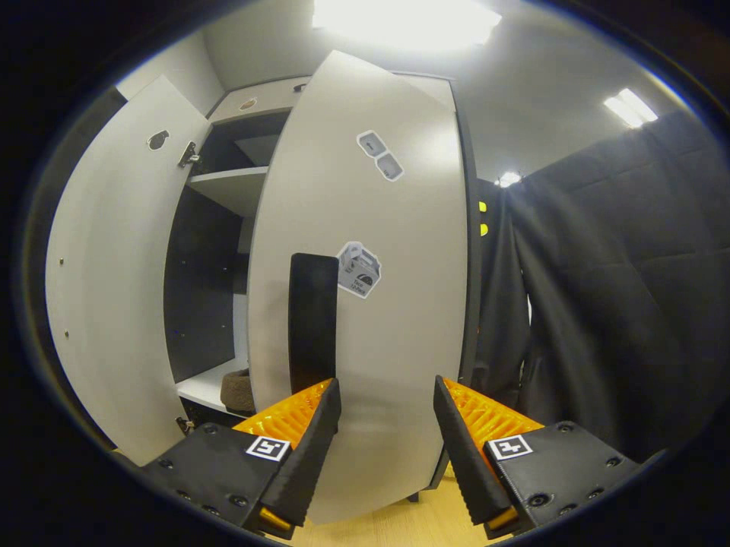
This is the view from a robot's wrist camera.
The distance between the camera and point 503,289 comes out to 1062 mm.
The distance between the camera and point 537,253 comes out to 924 mm.
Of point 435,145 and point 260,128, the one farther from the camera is point 260,128.
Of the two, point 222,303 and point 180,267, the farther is point 222,303.
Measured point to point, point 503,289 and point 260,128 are 1216 mm apart.
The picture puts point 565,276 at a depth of 738 mm.
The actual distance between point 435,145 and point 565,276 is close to 877 mm.
